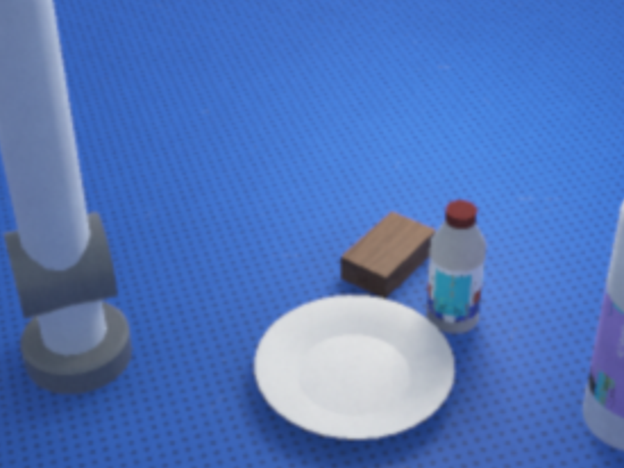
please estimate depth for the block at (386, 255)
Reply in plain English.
It's 47.9 inches away.
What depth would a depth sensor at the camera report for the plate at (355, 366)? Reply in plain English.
Estimated at 44.4 inches.
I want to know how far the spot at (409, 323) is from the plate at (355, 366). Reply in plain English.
Roughly 3.0 inches in a straight line.
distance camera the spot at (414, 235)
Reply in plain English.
48.9 inches, roughly.
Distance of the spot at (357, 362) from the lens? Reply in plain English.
It's about 44.6 inches away.
